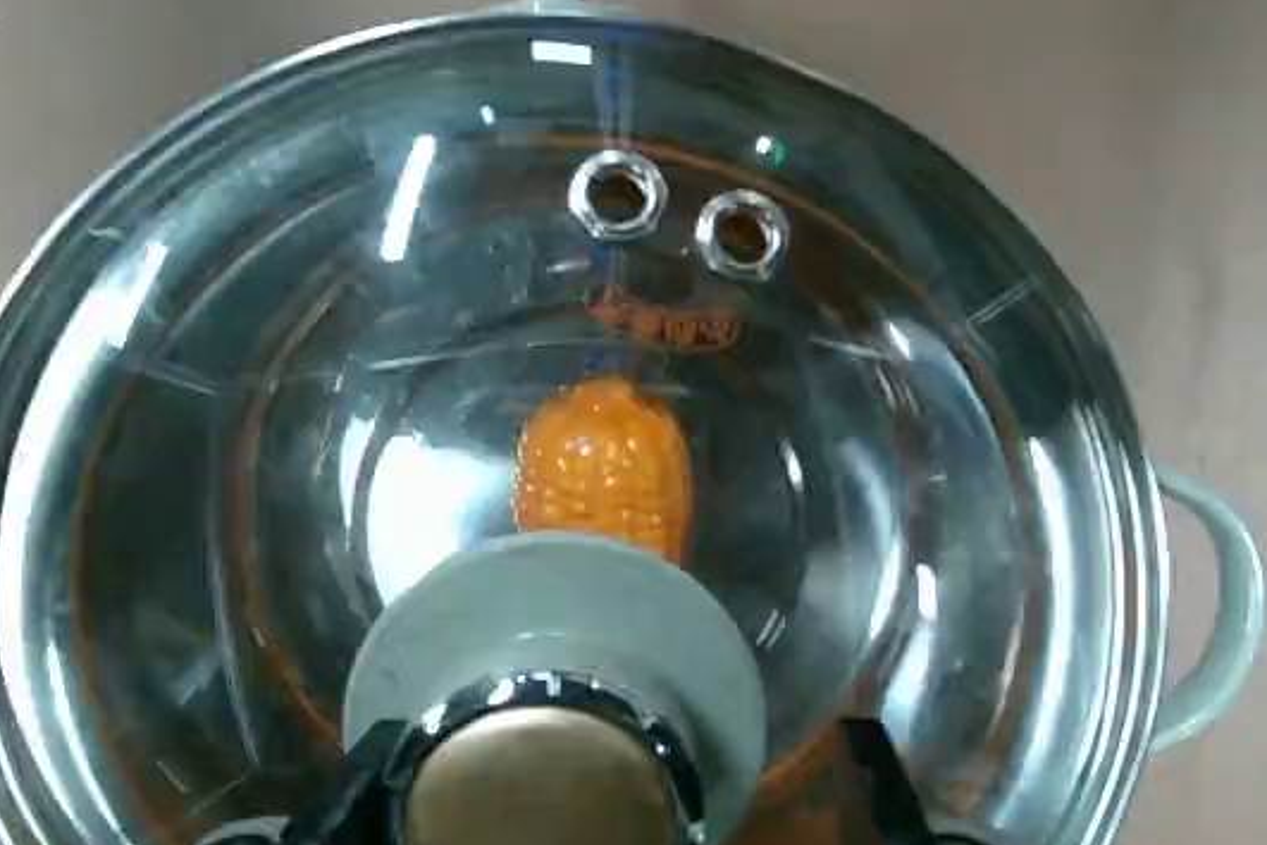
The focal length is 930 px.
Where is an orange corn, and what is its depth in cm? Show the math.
Position in the image: (602, 459)
Edge pixels: (521, 443), (689, 478)
Apparent span = √((689 - 521)² + (478 - 443)²) = 172 px
Actual span ≈ 3.9 cm
Depth = focal length × actual span / apparent span = 930 × 3.9 / 172 = 21.1 cm
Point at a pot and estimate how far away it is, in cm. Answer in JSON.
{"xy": [254, 390], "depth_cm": 20.4}
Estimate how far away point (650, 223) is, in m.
0.195
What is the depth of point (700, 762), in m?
0.132
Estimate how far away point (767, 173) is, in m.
0.186
